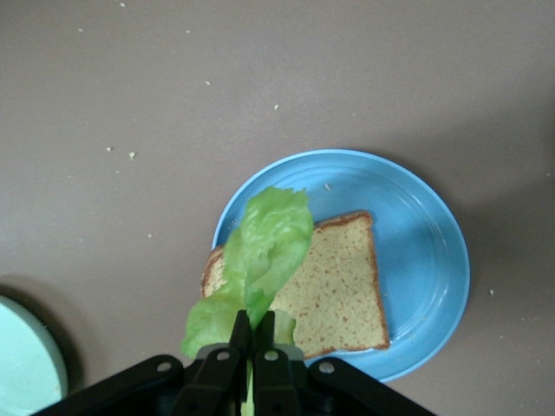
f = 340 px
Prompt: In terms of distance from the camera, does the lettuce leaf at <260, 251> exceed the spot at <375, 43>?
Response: No

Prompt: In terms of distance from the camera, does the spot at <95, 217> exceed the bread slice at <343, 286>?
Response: Yes

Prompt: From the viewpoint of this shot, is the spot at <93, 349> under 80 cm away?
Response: Yes

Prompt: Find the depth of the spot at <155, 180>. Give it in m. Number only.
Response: 0.311

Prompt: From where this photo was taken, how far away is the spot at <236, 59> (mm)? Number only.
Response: 269

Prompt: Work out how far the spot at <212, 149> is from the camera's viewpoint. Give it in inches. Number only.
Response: 11.5

